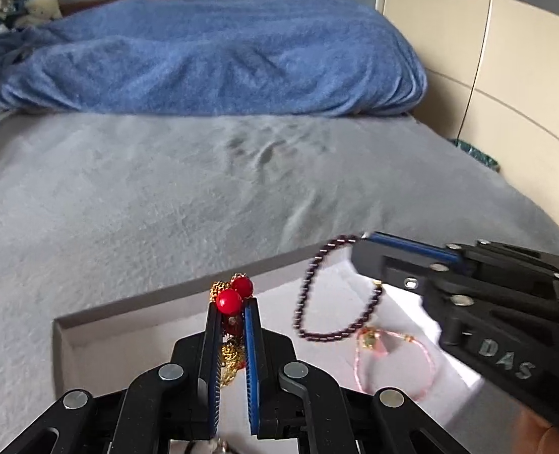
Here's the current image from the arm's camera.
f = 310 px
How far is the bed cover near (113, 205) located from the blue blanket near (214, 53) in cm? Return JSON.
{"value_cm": 54.9}

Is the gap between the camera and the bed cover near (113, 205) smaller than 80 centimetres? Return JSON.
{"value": true}

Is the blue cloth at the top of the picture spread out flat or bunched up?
Bunched up

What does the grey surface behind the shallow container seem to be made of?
The grey surface seems to be made of fabric.

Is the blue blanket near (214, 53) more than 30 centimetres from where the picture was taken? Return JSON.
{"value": true}

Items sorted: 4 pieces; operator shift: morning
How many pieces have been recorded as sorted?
4 pieces

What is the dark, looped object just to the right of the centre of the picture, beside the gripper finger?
A beaded bracelet

